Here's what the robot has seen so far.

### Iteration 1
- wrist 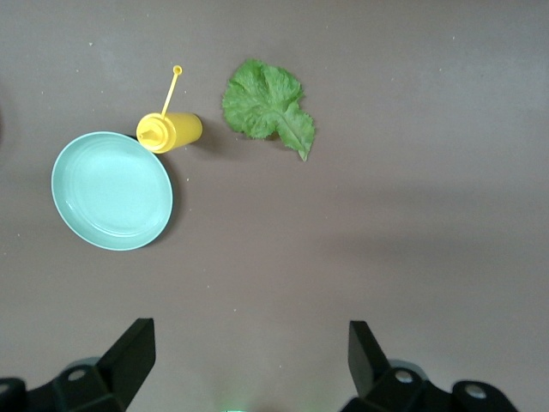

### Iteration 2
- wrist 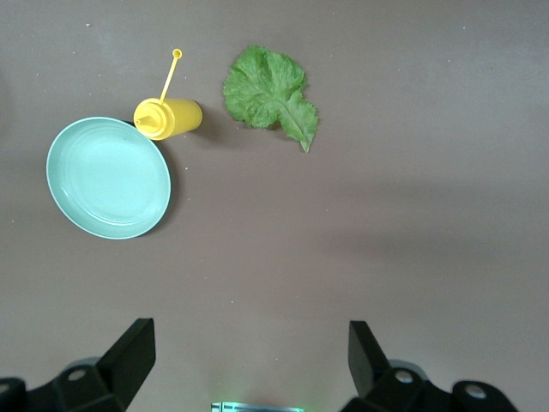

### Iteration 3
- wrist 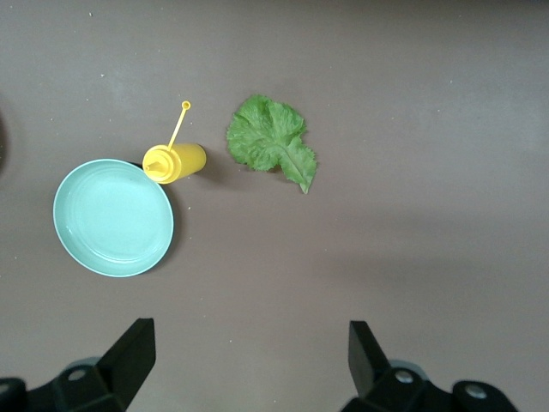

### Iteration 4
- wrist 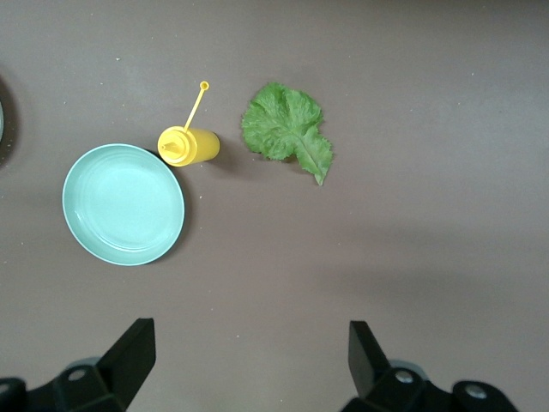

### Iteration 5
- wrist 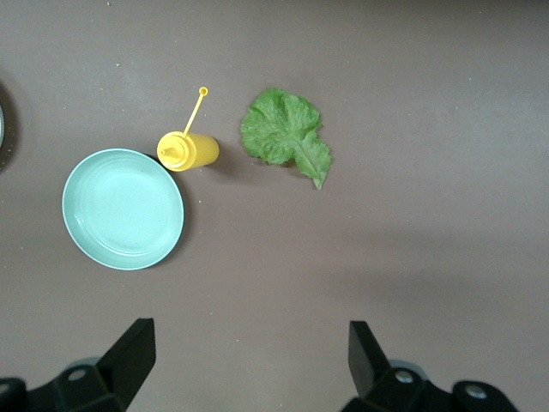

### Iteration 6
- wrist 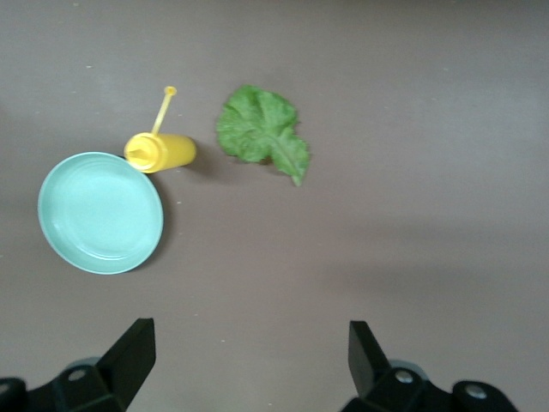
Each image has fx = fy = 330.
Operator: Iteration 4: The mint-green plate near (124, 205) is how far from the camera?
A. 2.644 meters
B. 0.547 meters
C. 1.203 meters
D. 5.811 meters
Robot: B. 0.547 meters
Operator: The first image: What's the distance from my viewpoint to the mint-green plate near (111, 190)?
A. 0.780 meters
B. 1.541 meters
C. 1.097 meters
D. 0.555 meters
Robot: D. 0.555 meters
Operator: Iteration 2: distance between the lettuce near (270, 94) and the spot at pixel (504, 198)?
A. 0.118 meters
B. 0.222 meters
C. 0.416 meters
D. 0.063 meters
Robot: C. 0.416 meters
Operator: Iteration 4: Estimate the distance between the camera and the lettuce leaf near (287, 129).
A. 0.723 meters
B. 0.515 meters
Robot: B. 0.515 meters
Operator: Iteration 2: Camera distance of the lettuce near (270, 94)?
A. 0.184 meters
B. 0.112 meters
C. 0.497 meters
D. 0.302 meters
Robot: C. 0.497 meters
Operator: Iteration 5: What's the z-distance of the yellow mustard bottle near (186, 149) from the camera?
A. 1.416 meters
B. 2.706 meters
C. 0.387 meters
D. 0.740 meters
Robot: C. 0.387 meters
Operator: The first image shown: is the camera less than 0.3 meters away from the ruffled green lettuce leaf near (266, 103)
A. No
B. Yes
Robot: A. No
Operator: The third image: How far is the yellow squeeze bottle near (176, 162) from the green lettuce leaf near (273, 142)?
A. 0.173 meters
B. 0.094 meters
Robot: A. 0.173 meters
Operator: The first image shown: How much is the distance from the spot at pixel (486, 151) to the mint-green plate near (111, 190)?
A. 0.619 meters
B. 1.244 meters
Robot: A. 0.619 meters
